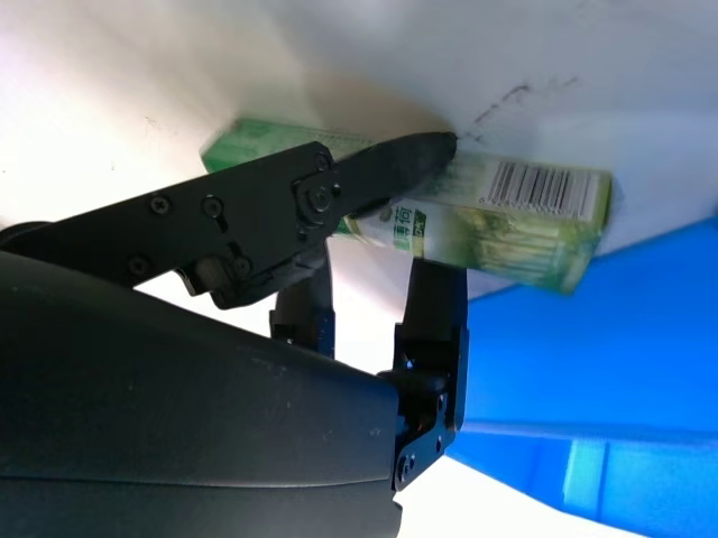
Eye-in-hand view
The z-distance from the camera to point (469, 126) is 13.3 centimetres.
